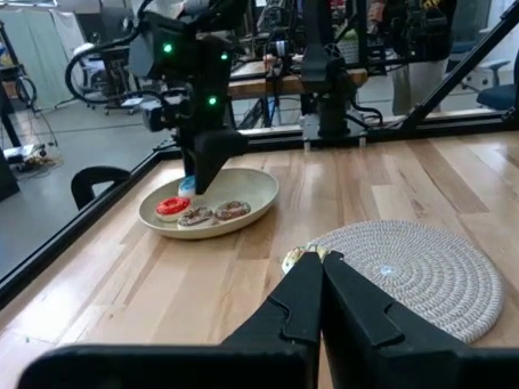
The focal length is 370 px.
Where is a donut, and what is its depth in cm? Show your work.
Position in the image: (234, 209)
Opposite edges: (216, 215), (249, 204)
Size in pixels = sqrt((249 - 216)**2 + (215 - 204)**2) = 35 px
True size ~ 4.7 cm
Depth = focal length * true size / size in pixels = 370 * 4.7 / 35 = 49.7 cm
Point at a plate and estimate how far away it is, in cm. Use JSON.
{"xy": [244, 184], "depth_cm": 59.9}
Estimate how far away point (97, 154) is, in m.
3.501
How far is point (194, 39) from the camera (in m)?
0.460
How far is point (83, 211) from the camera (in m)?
0.557
